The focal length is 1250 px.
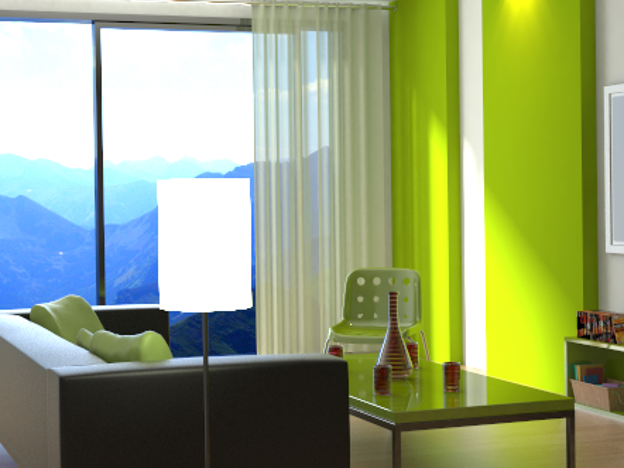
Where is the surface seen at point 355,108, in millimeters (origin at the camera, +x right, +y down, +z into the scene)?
(316, -930, 9276)

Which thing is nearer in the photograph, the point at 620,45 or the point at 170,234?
the point at 170,234

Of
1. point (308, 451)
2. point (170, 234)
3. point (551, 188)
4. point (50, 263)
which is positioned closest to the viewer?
point (170, 234)

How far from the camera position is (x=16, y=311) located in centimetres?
624

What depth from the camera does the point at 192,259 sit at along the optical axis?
373cm

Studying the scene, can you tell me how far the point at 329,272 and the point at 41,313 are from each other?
11.7 feet

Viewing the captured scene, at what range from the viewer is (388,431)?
6314 millimetres

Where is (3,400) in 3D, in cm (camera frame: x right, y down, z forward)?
(-129, 70, 519)

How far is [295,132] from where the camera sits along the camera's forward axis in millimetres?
9102

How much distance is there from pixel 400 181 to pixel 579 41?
245 centimetres

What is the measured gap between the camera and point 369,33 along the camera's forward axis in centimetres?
929

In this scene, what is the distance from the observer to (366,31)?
30.4 ft

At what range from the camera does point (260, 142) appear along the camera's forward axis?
8991 millimetres

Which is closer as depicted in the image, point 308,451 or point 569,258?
point 308,451

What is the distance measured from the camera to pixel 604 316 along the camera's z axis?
22.3 feet

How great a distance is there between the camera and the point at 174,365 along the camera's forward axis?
4.14 m

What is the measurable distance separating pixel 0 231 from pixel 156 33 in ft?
9.84

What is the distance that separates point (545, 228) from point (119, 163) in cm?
827

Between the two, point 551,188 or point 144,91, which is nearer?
point 551,188

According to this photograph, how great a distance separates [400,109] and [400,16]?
688 millimetres

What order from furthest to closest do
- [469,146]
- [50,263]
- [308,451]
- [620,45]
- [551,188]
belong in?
[50,263] > [469,146] > [551,188] > [620,45] > [308,451]

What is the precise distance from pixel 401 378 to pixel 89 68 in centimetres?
997

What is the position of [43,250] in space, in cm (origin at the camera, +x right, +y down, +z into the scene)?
(-319, 20, 1470)
